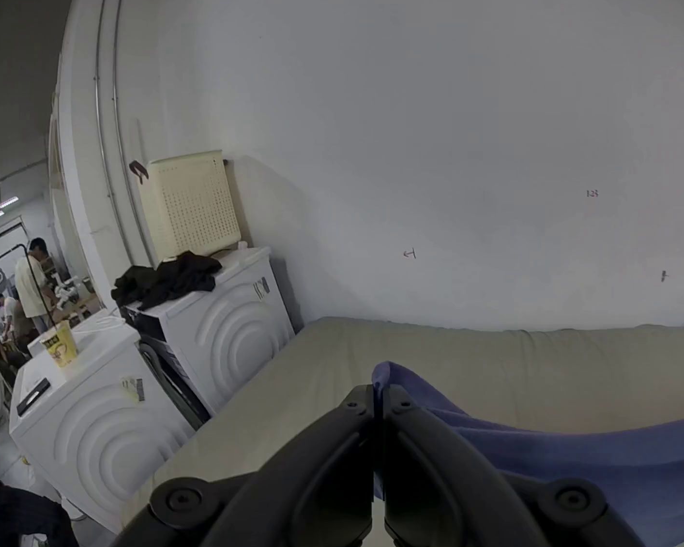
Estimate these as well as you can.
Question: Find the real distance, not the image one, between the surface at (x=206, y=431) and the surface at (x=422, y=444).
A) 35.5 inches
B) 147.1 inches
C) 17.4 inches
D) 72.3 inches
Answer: A) 35.5 inches

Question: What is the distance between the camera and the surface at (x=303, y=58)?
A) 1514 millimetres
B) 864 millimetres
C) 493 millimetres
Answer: B) 864 millimetres

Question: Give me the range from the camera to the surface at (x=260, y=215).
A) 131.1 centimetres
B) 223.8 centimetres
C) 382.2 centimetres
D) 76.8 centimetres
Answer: A) 131.1 centimetres

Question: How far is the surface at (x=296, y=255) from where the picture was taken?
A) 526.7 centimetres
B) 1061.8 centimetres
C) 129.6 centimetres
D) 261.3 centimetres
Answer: C) 129.6 centimetres

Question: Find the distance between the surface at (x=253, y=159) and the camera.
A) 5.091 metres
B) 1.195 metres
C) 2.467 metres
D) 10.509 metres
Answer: B) 1.195 metres

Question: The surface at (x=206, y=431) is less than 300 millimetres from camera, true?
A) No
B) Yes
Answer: A) No

